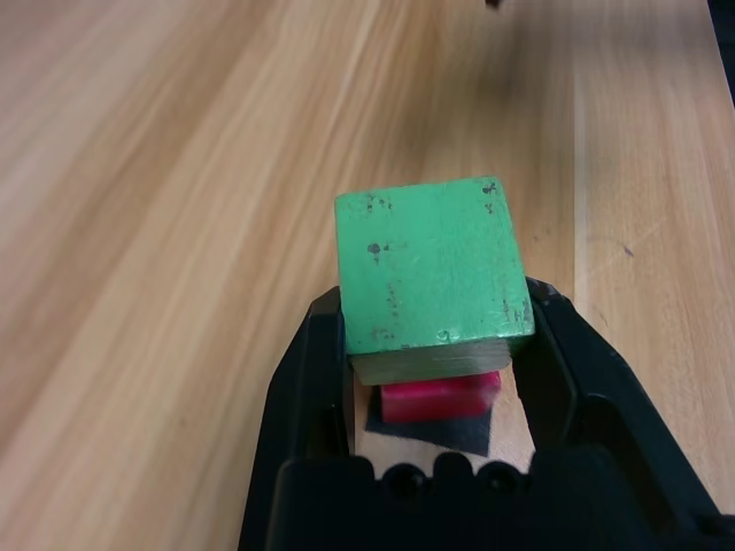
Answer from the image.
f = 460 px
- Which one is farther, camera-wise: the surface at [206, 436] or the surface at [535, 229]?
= surface at [535, 229]
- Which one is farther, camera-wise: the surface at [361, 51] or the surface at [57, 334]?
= surface at [361, 51]
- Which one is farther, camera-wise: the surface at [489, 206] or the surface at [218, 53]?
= surface at [218, 53]
